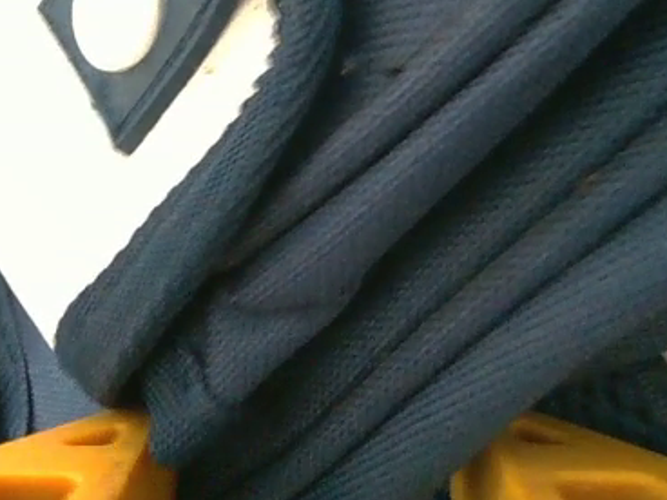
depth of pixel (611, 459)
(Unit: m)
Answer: 0.076
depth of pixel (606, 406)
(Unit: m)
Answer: 0.076
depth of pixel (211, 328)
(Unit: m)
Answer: 0.073
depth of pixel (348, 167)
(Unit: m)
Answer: 0.060
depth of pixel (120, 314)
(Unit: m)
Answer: 0.075
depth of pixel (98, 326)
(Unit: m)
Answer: 0.077
